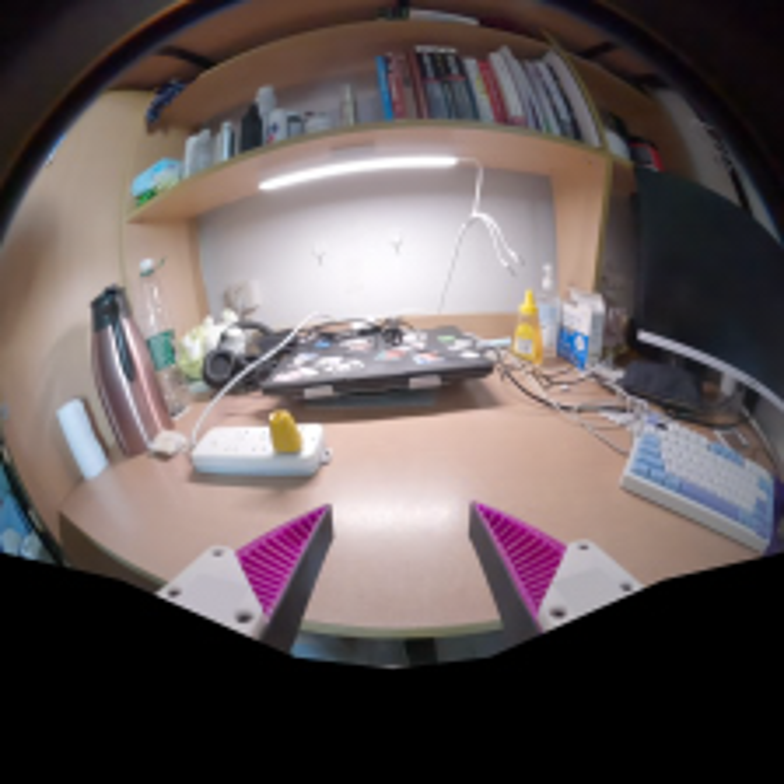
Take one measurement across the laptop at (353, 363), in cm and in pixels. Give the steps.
True span ≈ 36.5 cm
Edge pixels: (269, 371), (486, 353)
Apparent span = √((486 − 269)² + (371 − 353)²) = 218 px
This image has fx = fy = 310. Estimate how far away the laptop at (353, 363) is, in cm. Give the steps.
Depth = focal length × true span / apparent span = 310 × 36.5 / 218 = 51.9 cm
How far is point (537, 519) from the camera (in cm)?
24.6
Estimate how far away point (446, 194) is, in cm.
71.8
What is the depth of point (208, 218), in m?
0.722
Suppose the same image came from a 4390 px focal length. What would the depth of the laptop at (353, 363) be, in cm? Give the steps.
Depth = focal length × true span / apparent span = 4390 × 36.5 / 218 = 735.0 cm
